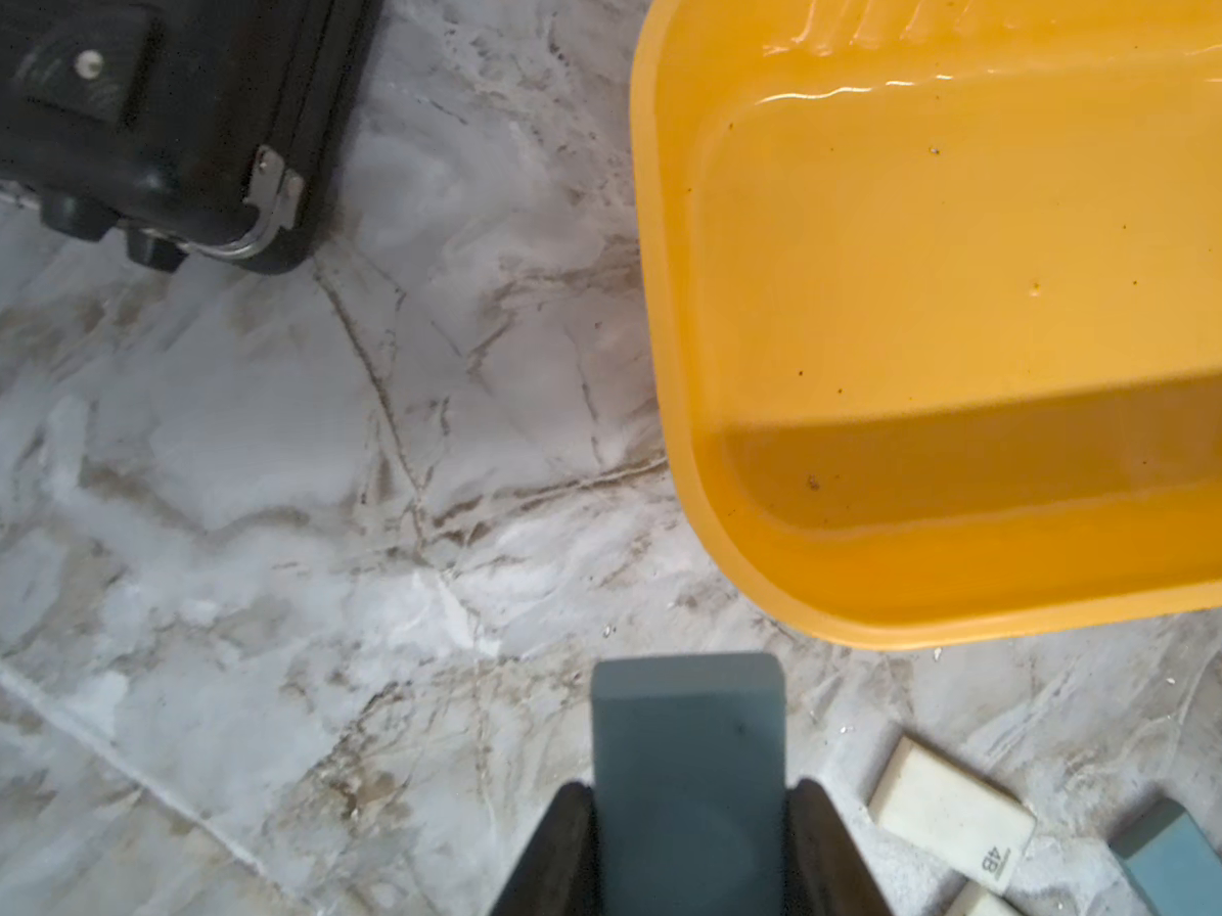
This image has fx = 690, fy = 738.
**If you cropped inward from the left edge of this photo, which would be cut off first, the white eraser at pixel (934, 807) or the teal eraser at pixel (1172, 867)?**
The white eraser

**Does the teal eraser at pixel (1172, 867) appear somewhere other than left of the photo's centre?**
Yes

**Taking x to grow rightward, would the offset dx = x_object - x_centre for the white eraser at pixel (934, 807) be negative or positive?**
Positive

